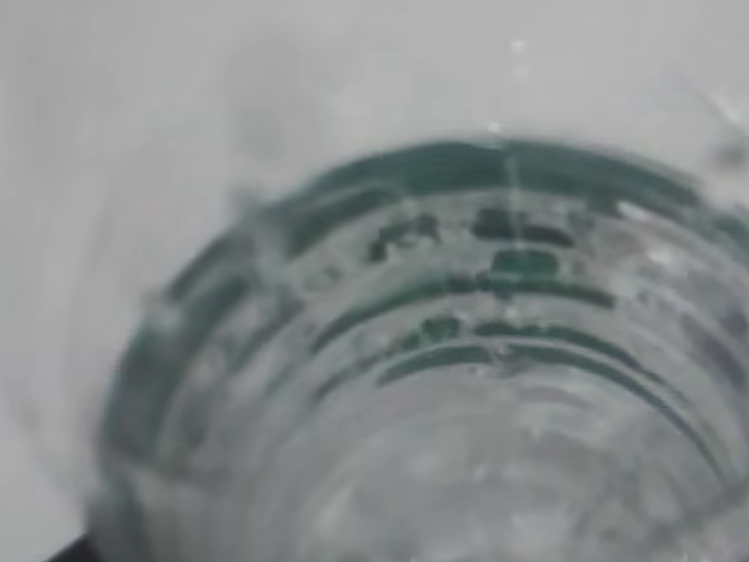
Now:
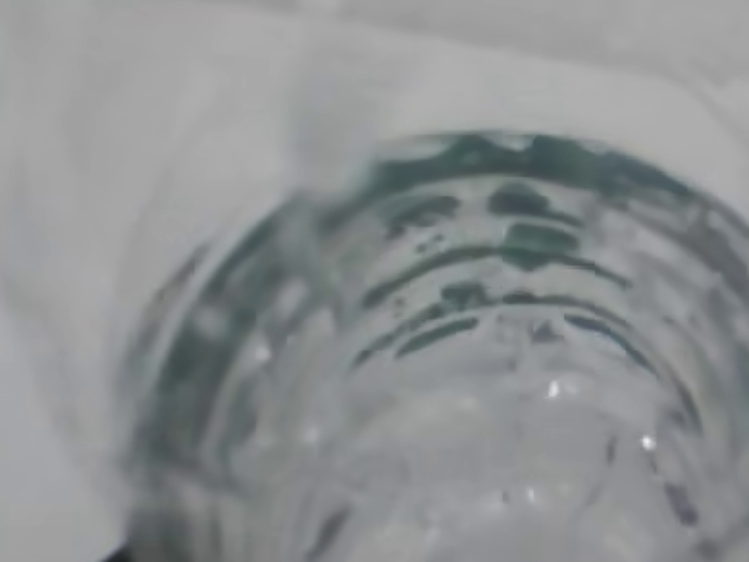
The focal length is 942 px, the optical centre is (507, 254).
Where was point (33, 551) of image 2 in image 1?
out of view
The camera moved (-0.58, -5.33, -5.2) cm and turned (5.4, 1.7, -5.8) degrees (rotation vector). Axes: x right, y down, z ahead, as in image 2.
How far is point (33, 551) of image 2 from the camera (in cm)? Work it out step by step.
Same point in image 1: out of view, so can't triangulate
Estimated depth ≈ 24.0 cm
